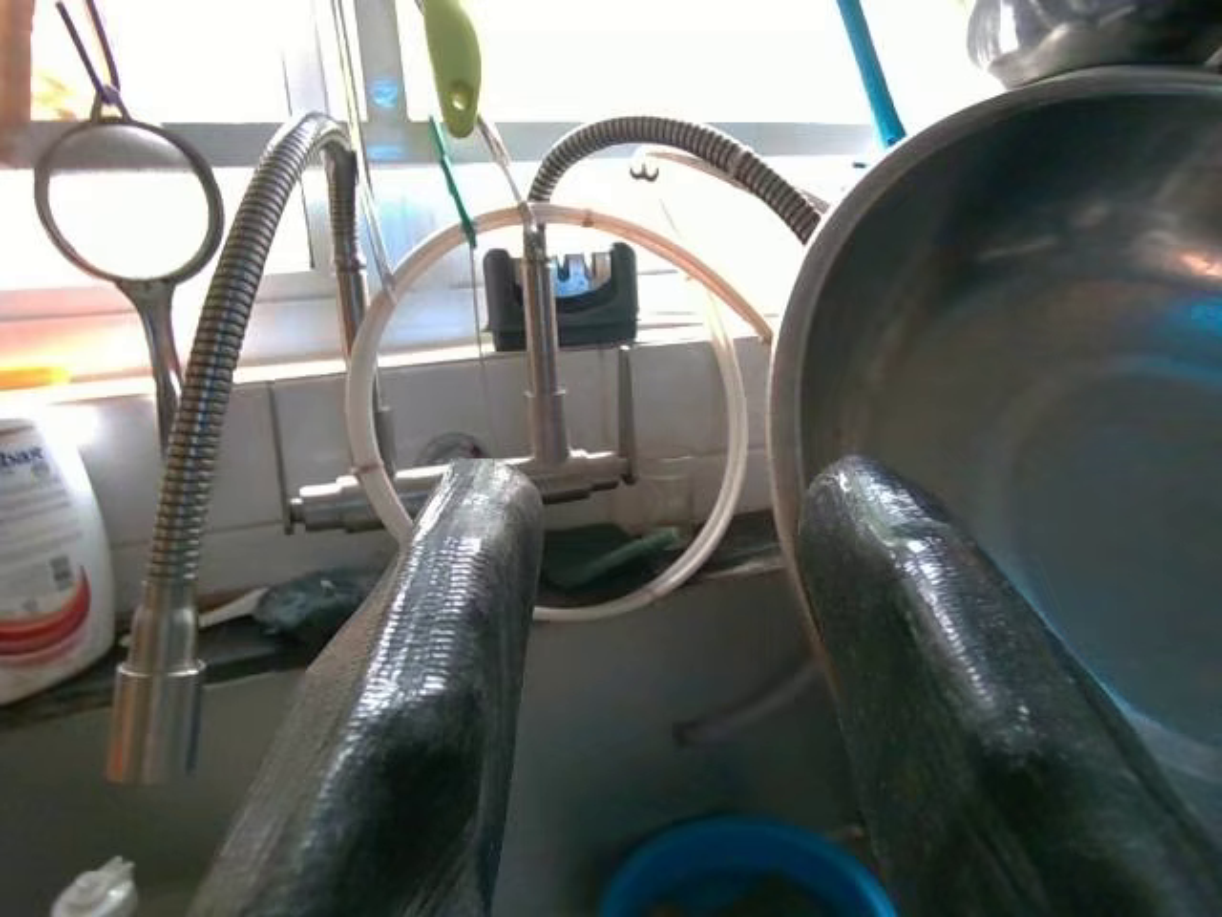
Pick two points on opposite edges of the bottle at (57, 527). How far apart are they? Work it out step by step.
Actual size ≈ 12.4 cm
Edge pixels: (57, 426), (57, 682)
Size in pixels = 682 − 426 = 256 px
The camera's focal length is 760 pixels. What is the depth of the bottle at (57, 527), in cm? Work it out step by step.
Distance from the camera = focal length × actual size / size in pixels = 760 × 12.4 / 256 = 36.8 cm
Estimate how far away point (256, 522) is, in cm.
40.8
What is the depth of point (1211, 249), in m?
0.172
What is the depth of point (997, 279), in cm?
17.5
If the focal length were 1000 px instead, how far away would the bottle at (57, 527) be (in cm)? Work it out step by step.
Distance from the camera = focal length × actual size / size in pixels = 1000 × 12.4 / 256 = 48.4 cm
